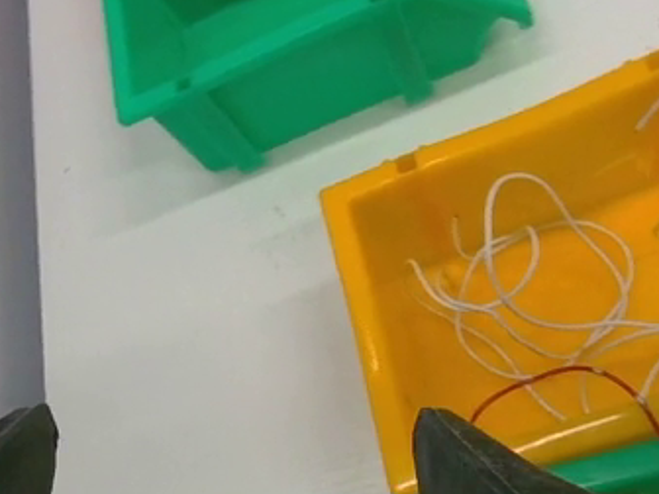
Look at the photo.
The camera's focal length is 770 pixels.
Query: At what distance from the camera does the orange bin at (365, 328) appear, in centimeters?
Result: 27 centimeters
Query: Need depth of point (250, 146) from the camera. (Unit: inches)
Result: 15 inches
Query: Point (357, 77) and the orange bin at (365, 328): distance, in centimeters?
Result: 14 centimeters
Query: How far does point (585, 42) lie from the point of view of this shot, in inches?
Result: 14 inches
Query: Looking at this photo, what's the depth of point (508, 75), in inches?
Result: 15 inches
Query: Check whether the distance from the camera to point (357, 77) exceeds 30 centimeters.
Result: Yes
